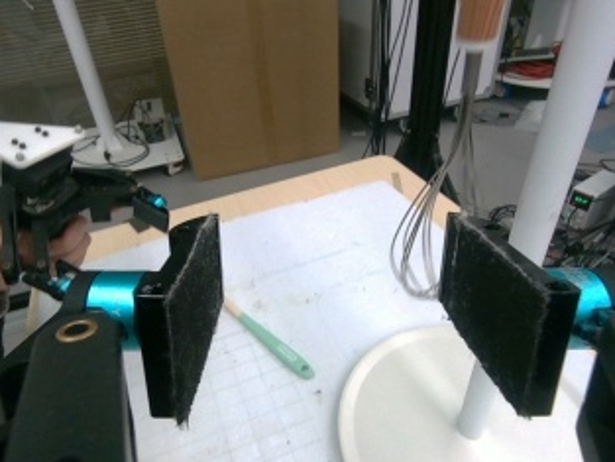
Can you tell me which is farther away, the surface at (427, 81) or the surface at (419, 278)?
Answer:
The surface at (427, 81)
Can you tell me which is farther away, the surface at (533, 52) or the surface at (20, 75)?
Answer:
The surface at (533, 52)
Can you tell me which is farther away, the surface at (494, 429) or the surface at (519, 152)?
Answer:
The surface at (519, 152)
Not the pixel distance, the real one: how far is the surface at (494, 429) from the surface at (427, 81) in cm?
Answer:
About 122 centimetres
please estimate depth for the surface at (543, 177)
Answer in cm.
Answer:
About 20 centimetres
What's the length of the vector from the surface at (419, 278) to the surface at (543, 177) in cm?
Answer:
About 31 centimetres
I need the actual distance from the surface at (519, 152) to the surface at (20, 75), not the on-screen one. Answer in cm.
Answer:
About 251 centimetres
